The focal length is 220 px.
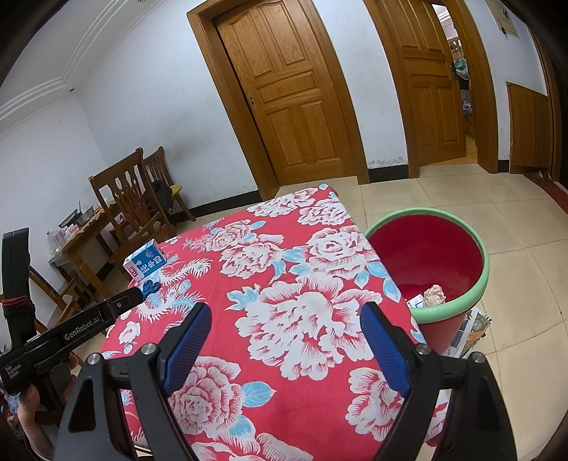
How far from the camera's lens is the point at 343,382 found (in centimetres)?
17.3

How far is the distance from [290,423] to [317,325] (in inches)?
4.61

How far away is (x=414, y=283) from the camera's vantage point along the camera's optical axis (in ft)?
1.503

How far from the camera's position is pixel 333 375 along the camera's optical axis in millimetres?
183

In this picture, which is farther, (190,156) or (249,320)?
(190,156)

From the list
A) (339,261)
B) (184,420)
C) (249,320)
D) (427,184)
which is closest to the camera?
(184,420)

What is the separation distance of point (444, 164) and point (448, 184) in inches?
18.24

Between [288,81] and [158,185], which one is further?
[158,185]

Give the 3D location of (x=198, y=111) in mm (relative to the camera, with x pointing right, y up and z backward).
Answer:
(-756, 1195, -1542)

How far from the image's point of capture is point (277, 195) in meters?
2.071

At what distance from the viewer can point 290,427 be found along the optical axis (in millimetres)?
151

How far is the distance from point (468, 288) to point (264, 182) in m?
1.840

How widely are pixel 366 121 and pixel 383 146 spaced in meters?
0.237

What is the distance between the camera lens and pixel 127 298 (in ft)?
0.531

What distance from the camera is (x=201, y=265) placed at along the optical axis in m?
0.428

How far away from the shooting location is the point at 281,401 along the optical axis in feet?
0.579

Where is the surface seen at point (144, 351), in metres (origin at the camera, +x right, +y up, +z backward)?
(-0.057, -0.043, -0.067)
